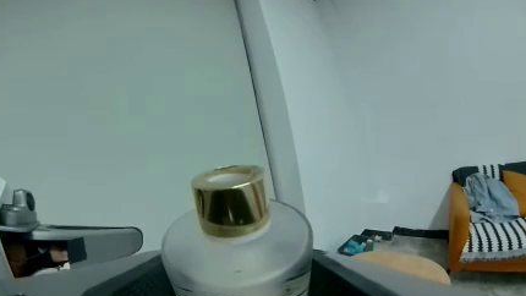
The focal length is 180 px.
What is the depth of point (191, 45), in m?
0.958
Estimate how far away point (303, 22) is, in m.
1.353
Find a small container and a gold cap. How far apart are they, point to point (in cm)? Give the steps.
Small container: pixel (236, 288), depth: about 6.5 cm
Gold cap: pixel (228, 197), depth: about 7.4 cm
Difference in the image plane: about 3.6 cm
Depth difference = 7.4 - 6.5 = 0.9 cm
Total distance = sqrt(difference in the image plane^2 + depth difference^2) = sqrt(3.6^2 + 0.9^2) = 3.7 cm
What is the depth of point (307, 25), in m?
1.381
